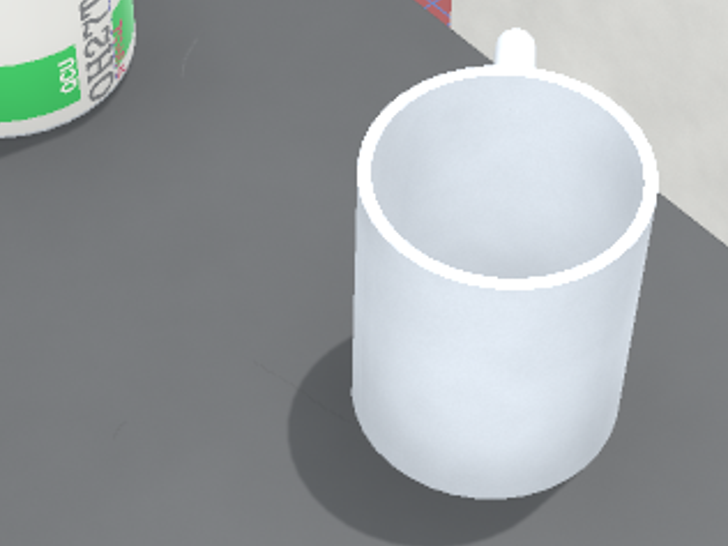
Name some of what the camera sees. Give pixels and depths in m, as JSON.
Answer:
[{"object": "mug", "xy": [501, 210], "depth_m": 0.587}]

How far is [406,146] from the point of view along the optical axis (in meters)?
0.556

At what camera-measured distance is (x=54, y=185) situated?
63.4 centimetres

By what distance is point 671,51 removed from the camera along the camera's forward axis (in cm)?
118.0

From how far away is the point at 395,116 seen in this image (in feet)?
1.779

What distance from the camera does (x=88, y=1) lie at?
618 mm
